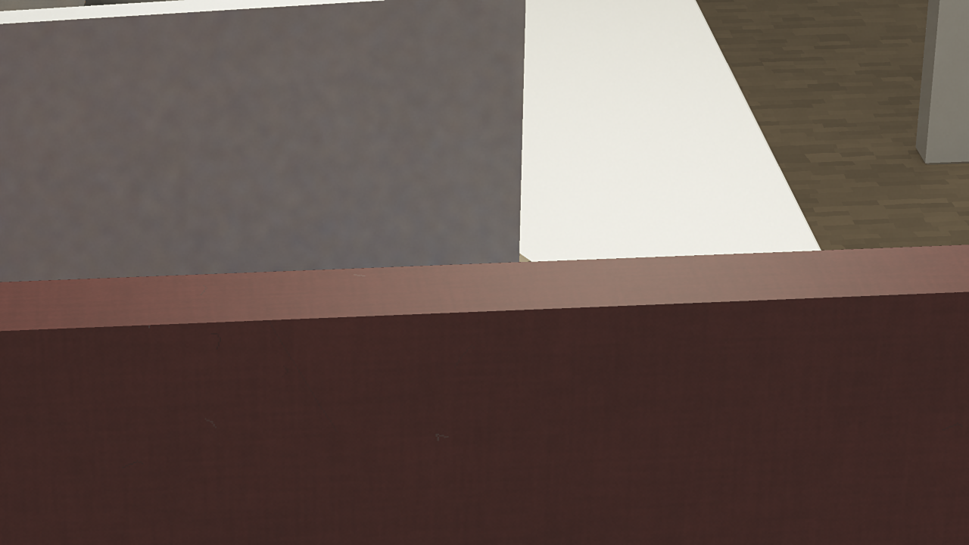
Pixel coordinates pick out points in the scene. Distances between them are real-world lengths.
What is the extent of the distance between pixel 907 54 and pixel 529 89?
2.03 metres

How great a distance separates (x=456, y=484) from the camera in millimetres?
584

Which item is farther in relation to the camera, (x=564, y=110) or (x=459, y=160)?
(x=564, y=110)

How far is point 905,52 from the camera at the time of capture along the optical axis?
11.692 feet

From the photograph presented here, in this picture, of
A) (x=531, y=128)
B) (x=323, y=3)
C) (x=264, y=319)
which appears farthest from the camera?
(x=531, y=128)

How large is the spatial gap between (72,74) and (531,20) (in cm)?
62.0

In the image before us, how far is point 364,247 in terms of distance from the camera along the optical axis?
114.0cm

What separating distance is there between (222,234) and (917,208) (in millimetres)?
2127

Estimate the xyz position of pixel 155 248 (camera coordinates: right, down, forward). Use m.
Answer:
(-0.121, -0.009, 1.122)

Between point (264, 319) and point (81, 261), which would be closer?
point (264, 319)

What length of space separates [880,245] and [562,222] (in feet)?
5.55

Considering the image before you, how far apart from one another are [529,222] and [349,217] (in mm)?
321

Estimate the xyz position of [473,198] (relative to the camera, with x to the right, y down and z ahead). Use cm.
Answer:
(-0.4, -2.7, 114.0)

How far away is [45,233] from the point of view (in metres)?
1.11

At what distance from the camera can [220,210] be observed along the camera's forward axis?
3.677ft

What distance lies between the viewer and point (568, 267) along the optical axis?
585 mm

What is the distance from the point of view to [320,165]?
1121mm

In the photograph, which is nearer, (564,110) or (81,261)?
(81,261)

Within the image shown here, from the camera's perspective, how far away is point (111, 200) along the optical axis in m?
1.11

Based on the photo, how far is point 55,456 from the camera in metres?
0.57

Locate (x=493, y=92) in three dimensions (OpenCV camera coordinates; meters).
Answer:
(0.003, -0.066, 1.123)

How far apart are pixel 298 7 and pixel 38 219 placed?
12.2 centimetres

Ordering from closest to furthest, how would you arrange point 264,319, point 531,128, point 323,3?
point 264,319 → point 323,3 → point 531,128
